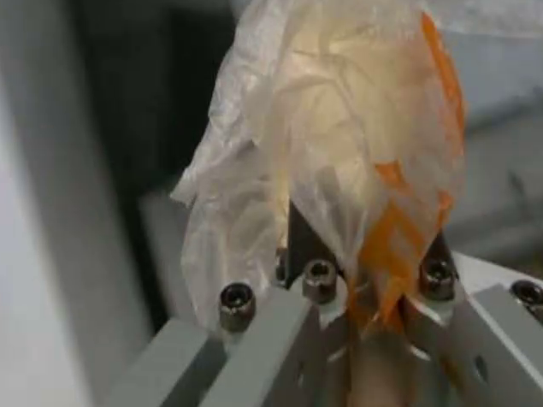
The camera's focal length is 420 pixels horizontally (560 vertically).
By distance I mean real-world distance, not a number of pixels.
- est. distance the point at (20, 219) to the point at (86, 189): 16.6cm.
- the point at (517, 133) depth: 258.5cm.
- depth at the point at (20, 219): 76.9cm.
